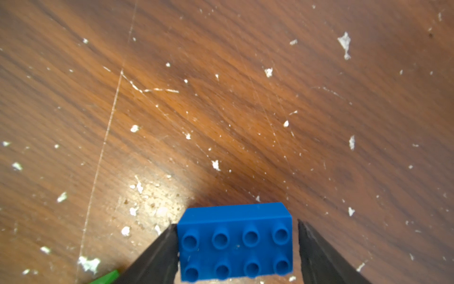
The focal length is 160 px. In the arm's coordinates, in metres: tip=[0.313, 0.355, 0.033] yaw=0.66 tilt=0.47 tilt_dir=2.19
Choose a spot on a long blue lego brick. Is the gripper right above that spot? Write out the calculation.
Long blue lego brick: pixel (235, 240)
Where the gripper would land: (235, 234)
Offset right in the picture ~ 0.000 m
Offset up in the picture ~ 0.003 m
Picture right, in the arm's axes = (cos(yaw), sin(yaw)) = (cos(0.66), sin(0.66)) = (0.790, 0.613)
Picture up, in the arm's axes = (-sin(yaw), cos(yaw)) = (-0.613, 0.790)
Move = offset right * picture right + offset up * picture up = 0.000 * (0.790, 0.613) + 0.003 * (-0.613, 0.790) = (-0.002, 0.002) m
New position = tip + move = (0.313, 0.355) + (-0.002, 0.002) = (0.311, 0.357) m
Distance to move = sqrt((-0.002)**2 + 0.002**2) = 0.003 m
Lined up (within 0.02 m)? 0.003 < 0.02, so yes
